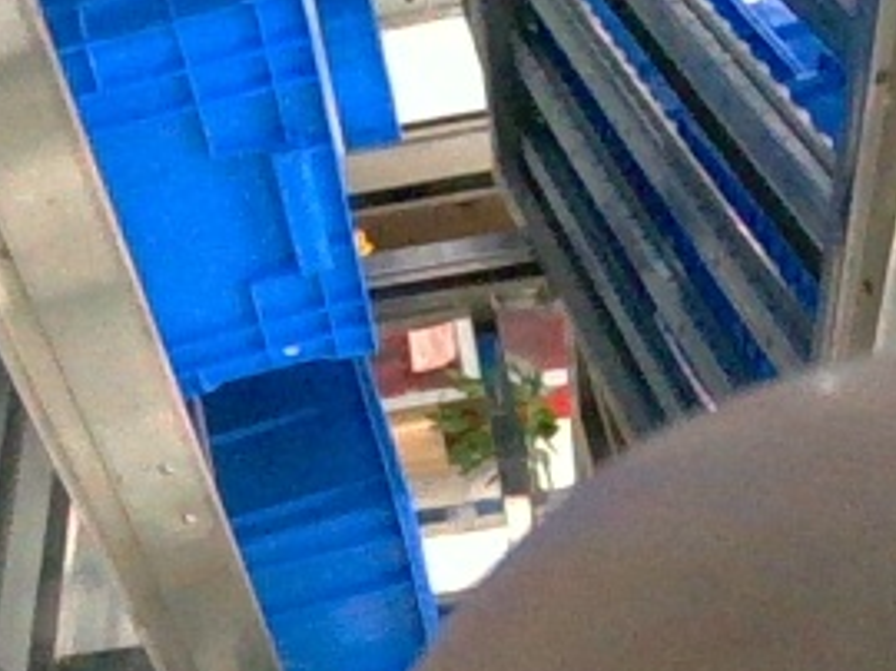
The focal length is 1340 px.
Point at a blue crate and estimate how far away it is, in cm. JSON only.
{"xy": [326, 586], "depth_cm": 118.5}
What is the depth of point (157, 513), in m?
1.050
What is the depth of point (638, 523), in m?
0.091
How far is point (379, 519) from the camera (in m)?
1.132
